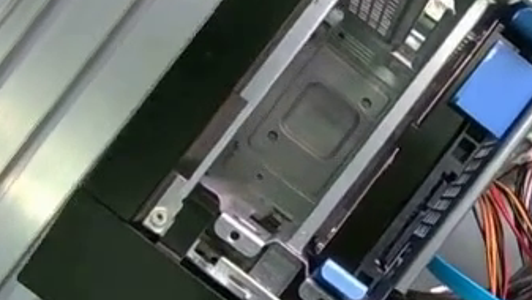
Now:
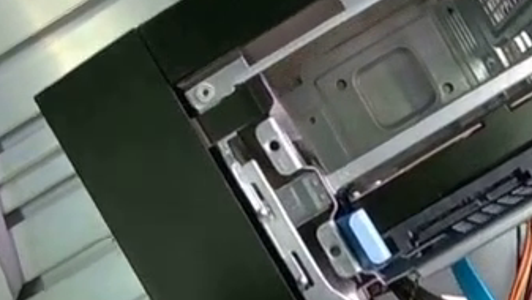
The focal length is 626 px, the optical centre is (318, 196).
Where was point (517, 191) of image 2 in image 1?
[449, 193]
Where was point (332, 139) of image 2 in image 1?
[284, 187]
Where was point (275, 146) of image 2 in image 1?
[235, 235]
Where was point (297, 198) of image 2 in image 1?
[271, 268]
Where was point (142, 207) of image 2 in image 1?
out of view
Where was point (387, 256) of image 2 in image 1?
[365, 290]
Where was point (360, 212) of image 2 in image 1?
[328, 261]
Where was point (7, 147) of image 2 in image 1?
out of view
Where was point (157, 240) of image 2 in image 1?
out of view
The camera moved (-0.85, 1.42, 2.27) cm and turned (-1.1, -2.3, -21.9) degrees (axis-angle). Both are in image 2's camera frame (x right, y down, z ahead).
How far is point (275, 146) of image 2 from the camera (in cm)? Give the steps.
Same point in image 1: (235, 235)
Lens distortion: small
Without the rotation = (235, 235) rotated by (1.1, 2.3, 21.9) degrees = (254, 194)
Disparity in y = 194 - 146 = 48 px
Pixels from centre = 194 - 196 = -2 px
Depth = (focal length * move down - pixels from centre * move ahead) / disparity = (626 * 1.42 - (-2) * 2.27) / 48 = (888.92 - (-4.54)) / 48 = 893.46 / 48 = 18.6 cm
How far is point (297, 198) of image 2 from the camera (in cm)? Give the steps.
Same point in image 1: (271, 268)
Lens distortion: small
Without the rotation = (271, 268) rotated by (1.1, 2.3, 21.9) degrees = (275, 238)
Disparity in y = 238 - 198 = 40 px
Pixels from centre = 238 - 196 = 42 px
Depth = (focal length * move down - pixels from centre * move ahead) / disparity = (626 * 1.42 - 42 * 2.27) / 40 = (888.92 - 95.34) / 40 = 793.58 / 40 = 19.8 cm
